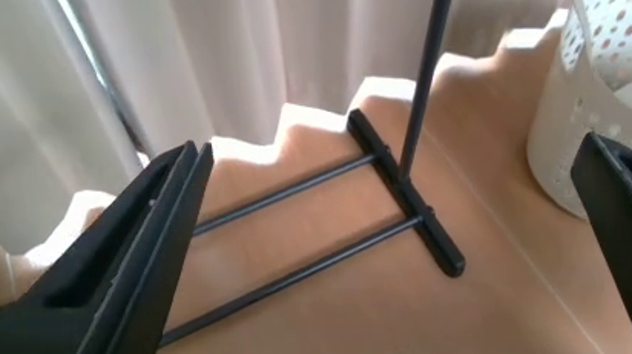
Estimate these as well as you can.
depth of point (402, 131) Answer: about 108.3 centimetres
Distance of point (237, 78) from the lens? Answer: about 86.4 centimetres
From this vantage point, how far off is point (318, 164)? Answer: about 104.0 centimetres
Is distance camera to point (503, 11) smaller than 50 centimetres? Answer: no
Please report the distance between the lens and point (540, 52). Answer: about 122.5 centimetres
